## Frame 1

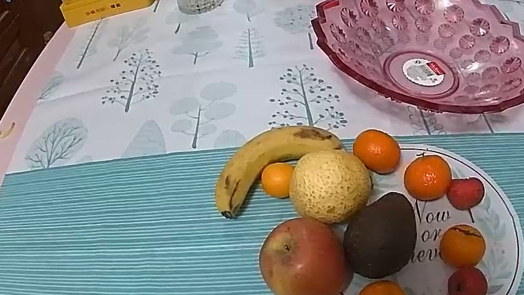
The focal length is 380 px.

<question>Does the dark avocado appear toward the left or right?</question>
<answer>right</answer>
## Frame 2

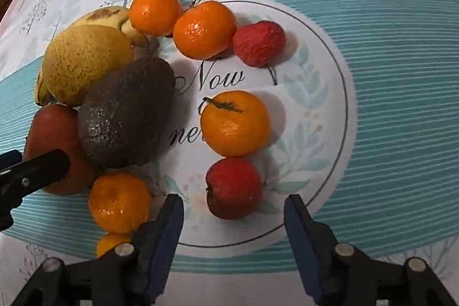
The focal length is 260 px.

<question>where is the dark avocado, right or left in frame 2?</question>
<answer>left</answer>
